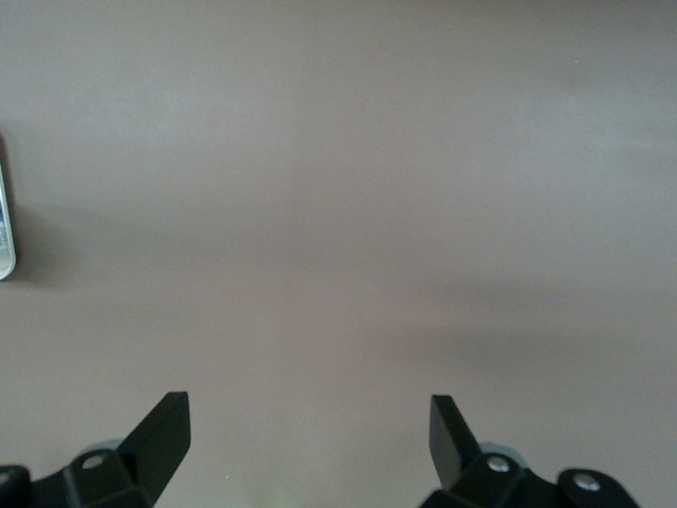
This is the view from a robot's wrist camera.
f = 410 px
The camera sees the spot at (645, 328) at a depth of 59.6 cm.
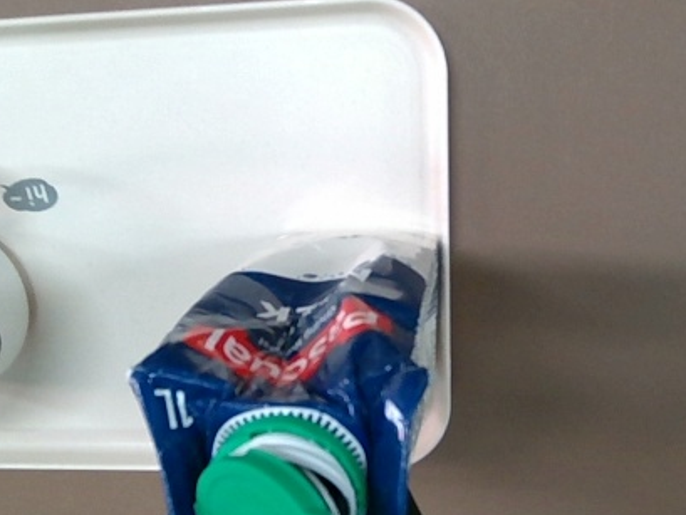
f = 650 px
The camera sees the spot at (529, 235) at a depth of 30.2 cm.
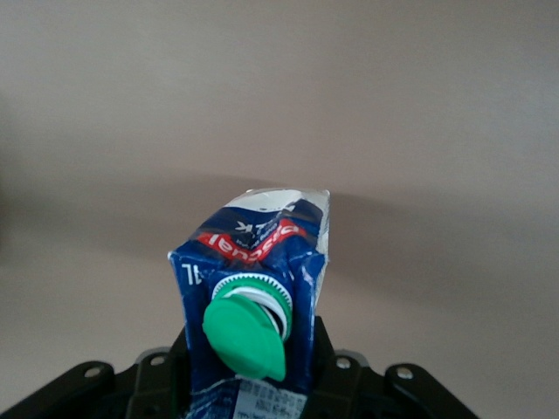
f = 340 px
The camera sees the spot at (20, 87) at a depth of 36.9 cm.
